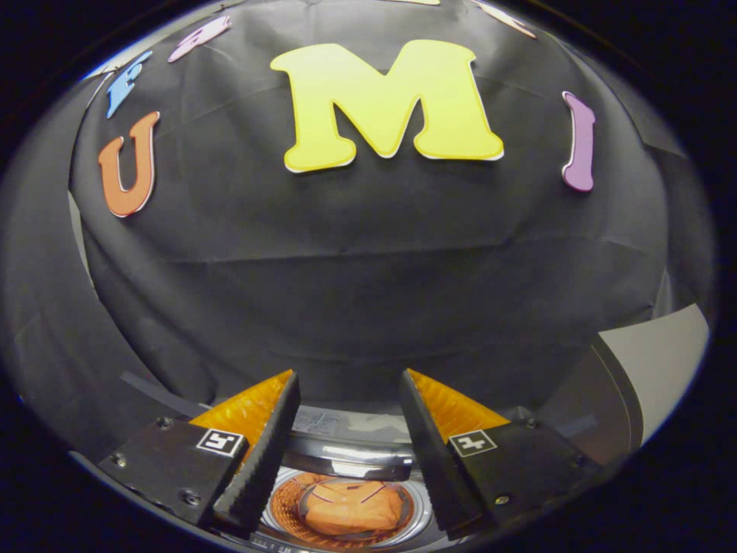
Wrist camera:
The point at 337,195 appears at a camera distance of 328 mm.
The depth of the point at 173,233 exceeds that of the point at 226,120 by 112 mm.
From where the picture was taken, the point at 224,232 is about 368 mm away.
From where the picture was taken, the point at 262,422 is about 85 mm away.
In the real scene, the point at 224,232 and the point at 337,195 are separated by 212 mm, point to point.
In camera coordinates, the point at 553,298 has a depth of 398 mm.
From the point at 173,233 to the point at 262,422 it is 483 mm.
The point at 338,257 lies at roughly 382 mm from the camera.
